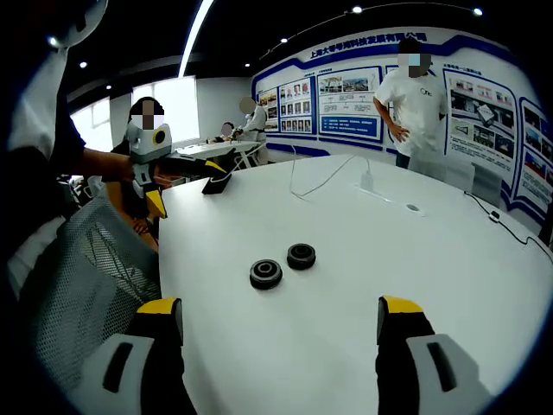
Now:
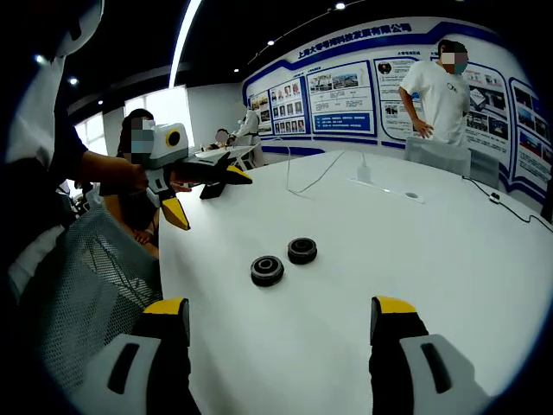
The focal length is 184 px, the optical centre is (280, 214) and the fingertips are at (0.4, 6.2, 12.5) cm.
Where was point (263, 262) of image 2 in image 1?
[262, 265]
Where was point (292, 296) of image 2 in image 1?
[289, 301]
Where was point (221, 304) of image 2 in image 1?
[218, 305]
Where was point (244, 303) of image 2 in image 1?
[242, 306]
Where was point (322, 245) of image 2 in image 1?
[321, 252]
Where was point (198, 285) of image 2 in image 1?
[196, 284]
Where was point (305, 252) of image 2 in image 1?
[304, 259]
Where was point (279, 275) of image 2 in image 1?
[277, 280]
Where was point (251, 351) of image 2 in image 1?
[246, 353]
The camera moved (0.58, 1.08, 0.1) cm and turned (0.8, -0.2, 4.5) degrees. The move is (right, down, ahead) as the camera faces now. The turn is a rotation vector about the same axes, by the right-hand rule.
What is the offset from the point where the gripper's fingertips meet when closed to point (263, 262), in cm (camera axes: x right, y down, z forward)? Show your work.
Match in image 1: (262, 265)
Lens distortion: small
With the camera's turn undone = (262, 265) rotated by (-0.8, 0.2, -4.5) degrees = (267, 269)
Disparity in y = 269 − 262 = 7 px, too small to triangulate
Depth by eye ≈ 23.4 cm
Right of the camera ≈ -2.2 cm
Down from the camera ≈ 6.3 cm
From the fingertips = (right, down, depth) − fingertips = (-2.2, 6.3, 23.4) − (0.4, 6.2, 12.5) = (-2.6, 0.1, 10.9) cm
Between the fingers? no
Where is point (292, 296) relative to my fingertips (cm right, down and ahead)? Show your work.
Match in image 1: (289, 301)
Lens distortion: small
With the camera's turn undone = (289, 301) rotated by (-0.8, 0.2, -4.5) degrees = (297, 303)
Disparity in y = 303 − 296 = 7 px, too small to triangulate
Depth by eye ≈ 20.3 cm
Right of the camera ≈ 1.5 cm
Down from the camera ≈ 9.7 cm
From the fingertips = (right, down, depth) − fingertips = (1.5, 9.7, 20.3) − (0.4, 6.2, 12.5) = (1.1, 3.5, 7.8) cm
Between the fingers? no
